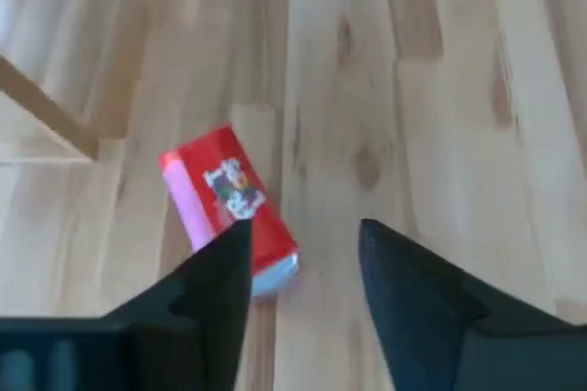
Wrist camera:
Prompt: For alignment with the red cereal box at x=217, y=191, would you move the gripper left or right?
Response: left

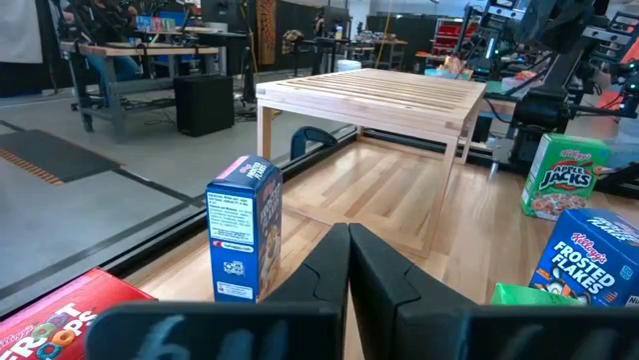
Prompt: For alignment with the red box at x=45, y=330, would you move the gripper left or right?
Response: left

